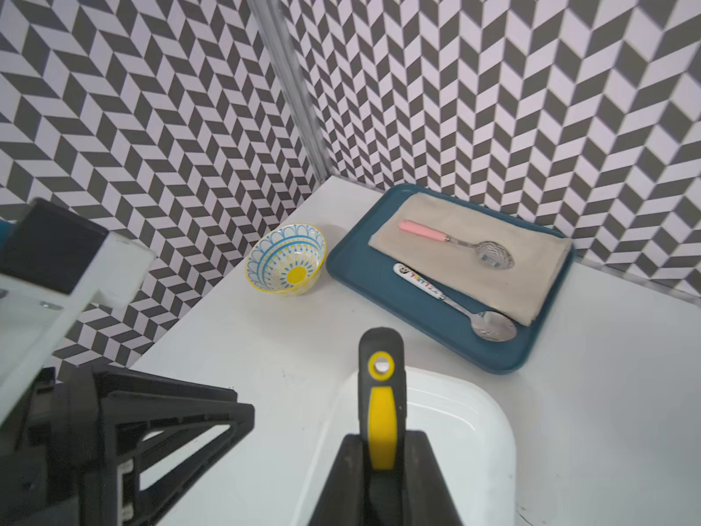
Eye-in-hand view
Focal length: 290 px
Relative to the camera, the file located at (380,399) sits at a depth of 90 millimeters.
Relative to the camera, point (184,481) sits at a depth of 154 millimeters.
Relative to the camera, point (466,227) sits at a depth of 436 millimeters.
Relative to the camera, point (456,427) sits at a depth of 298 millimeters.
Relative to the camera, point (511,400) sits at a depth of 307 millimeters.
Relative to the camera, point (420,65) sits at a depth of 378 millimeters.
